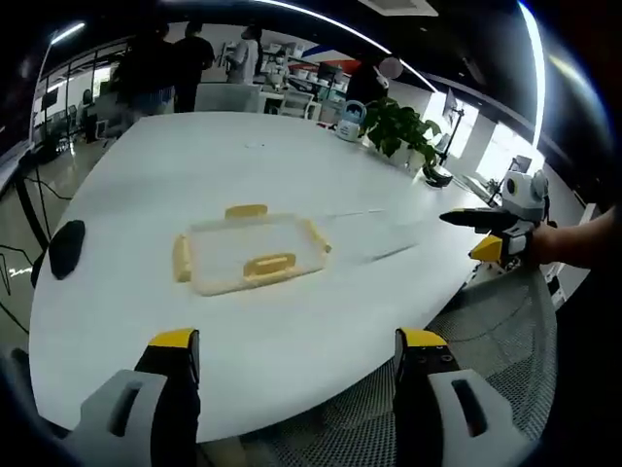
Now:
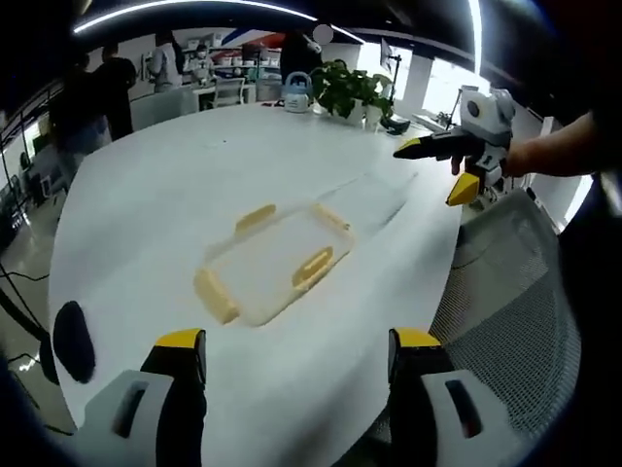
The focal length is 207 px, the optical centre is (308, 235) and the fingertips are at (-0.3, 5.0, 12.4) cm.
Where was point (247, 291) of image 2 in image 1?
[208, 265]
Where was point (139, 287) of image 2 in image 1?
[133, 231]
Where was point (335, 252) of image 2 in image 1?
[301, 264]
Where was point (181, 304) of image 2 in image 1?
[155, 254]
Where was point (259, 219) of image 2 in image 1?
[248, 214]
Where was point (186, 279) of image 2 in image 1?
[169, 239]
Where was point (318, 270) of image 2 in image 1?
[274, 272]
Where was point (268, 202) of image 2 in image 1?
[262, 203]
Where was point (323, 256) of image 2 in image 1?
[280, 260]
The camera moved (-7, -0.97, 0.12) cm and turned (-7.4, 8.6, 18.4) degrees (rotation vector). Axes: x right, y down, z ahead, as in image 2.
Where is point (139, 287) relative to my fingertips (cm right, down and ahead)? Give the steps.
Match in image 1: (133, 231)
Lens distortion: too large to triangulate
Depth by eye ≈ 17.9 cm
Right of the camera ≈ -20.2 cm
Down from the camera ≈ 6.2 cm
From the fingertips = (right, down, depth) - fingertips = (-20.2, 6.2, 17.9) - (-0.3, 5.0, 12.4) = (-19.9, 1.2, 5.5) cm
Would the fingertips close on that exact spot? no
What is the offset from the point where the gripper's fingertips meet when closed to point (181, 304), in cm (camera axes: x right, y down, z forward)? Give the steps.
Match in image 1: (155, 254)
Lens distortion: too large to triangulate
Depth by eye ≈ 17.9 cm
Right of the camera ≈ -13.4 cm
Down from the camera ≈ 7.2 cm
From the fingertips = (right, down, depth) - fingertips = (-13.4, 7.2, 17.9) - (-0.3, 5.0, 12.4) = (-13.1, 2.2, 5.5) cm
Would the fingertips close on that exact spot? no
